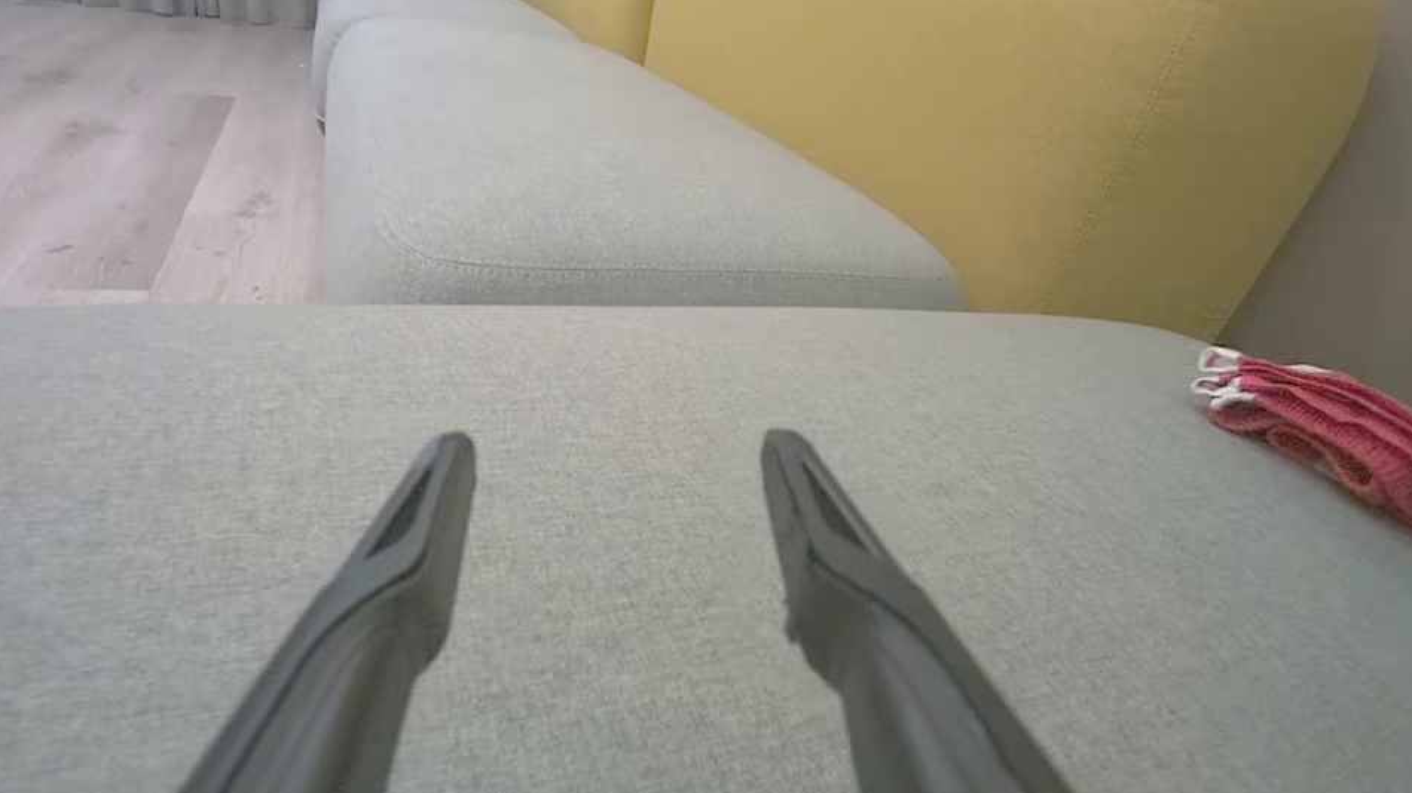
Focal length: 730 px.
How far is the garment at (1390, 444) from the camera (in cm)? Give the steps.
True size ≈ 4.8 cm
Edge pixels: (1364, 501), (1408, 407)
Size in the image = √((1408 - 1364)² + (501 - 407)²) = 104 px
Depth = focal length × true size / size in the image = 730 × 4.8 / 104 = 33.7 cm
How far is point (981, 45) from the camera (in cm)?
73.0
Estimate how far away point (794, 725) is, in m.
0.177
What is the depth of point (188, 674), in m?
0.163
